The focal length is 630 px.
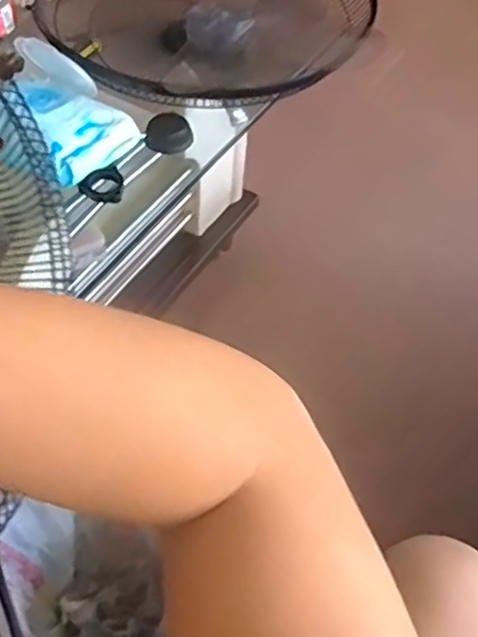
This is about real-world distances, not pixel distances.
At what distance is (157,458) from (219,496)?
0.022 metres

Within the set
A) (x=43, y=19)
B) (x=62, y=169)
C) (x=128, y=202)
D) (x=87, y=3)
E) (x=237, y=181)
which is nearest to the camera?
(x=62, y=169)

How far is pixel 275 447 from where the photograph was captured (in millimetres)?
200

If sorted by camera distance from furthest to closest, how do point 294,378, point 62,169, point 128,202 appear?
point 294,378
point 128,202
point 62,169

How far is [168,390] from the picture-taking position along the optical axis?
19.0cm

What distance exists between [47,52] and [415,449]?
1.060 m

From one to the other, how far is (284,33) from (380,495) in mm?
922

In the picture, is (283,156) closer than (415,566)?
No

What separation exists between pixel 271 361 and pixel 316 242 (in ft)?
1.108

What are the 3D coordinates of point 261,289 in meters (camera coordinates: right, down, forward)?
(0.059, -0.079, 1.714)

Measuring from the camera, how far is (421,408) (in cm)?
138.2

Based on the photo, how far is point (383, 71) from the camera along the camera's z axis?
1714 millimetres

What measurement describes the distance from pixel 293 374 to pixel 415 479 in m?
0.388

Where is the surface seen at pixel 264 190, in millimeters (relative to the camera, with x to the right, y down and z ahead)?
(68, -355, 1748)

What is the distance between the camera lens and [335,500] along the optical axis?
0.202 m

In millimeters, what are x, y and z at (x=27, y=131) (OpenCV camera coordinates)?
(-228, -202, 657)

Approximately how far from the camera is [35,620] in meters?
0.708

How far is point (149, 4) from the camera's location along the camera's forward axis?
87.7 centimetres

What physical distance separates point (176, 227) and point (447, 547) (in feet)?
2.379

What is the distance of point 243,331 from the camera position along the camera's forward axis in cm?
167.2

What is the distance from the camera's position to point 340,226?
1.660 metres

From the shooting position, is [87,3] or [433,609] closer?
[433,609]

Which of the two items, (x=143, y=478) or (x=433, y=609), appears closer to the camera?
(x=143, y=478)
